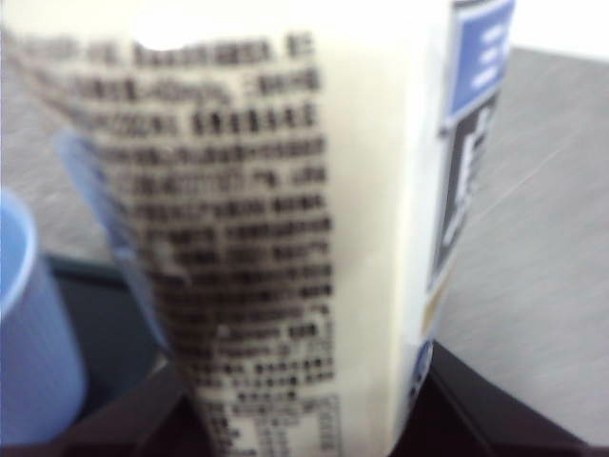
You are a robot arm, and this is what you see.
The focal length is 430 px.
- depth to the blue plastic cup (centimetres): 16.8
